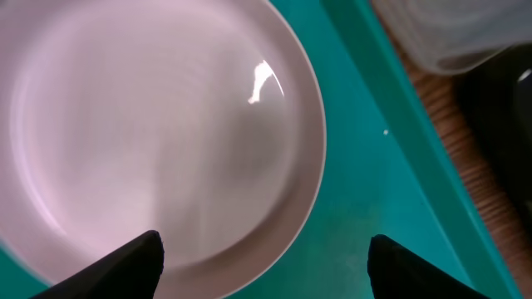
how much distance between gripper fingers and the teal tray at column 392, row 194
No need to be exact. 101 millimeters
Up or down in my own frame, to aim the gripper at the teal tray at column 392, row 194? down
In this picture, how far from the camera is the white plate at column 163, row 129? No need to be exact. 150 millimeters
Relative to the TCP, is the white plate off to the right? no
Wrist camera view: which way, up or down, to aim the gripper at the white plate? up
